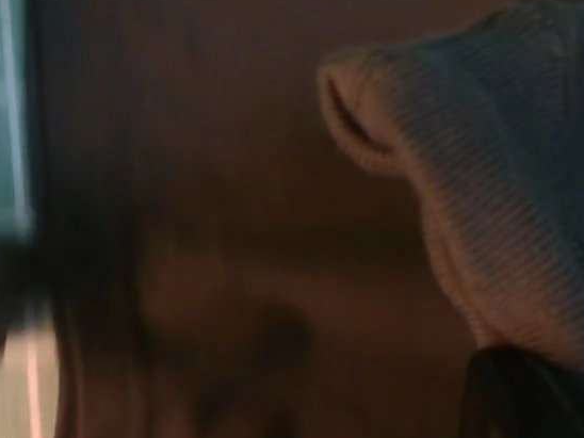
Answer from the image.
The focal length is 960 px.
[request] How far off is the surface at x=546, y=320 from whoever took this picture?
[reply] Somewhere near 10.8 cm.
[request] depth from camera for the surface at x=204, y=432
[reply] 27.7 cm, roughly.
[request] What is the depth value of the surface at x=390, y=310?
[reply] 29.1 cm or so.
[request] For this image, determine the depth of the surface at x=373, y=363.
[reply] The camera is 29.1 cm from the surface at x=373, y=363.
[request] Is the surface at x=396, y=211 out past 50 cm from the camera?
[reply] Nope
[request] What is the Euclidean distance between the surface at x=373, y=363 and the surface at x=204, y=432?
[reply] 5.4 cm
